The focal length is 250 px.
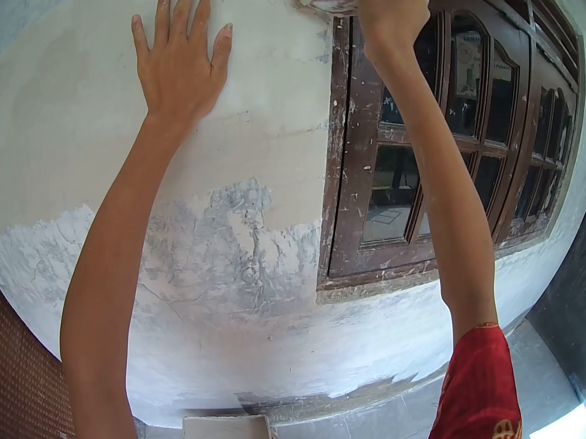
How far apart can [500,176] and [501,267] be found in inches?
13.51

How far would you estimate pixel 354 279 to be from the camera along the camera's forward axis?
48.9 centimetres

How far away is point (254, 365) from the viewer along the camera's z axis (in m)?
0.567

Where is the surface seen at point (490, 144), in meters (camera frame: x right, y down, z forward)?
(0.426, -0.159, 0.390)

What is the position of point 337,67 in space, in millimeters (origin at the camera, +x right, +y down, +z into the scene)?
(60, -201, 280)

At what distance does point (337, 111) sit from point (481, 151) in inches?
13.46

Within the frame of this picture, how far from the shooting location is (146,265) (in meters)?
0.345

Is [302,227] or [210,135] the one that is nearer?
[210,135]

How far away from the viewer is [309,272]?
1.351 ft

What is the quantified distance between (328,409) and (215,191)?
1239mm

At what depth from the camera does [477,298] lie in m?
0.178

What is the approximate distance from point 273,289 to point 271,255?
0.247ft

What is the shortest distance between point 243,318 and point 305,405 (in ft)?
2.581

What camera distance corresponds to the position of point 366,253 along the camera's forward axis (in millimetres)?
461

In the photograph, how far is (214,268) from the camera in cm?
37.1

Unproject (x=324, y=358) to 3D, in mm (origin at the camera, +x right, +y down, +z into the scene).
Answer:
(87, 386, 607)

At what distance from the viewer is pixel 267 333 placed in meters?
0.485

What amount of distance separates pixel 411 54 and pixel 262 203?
0.829ft

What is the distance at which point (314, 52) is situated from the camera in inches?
9.43
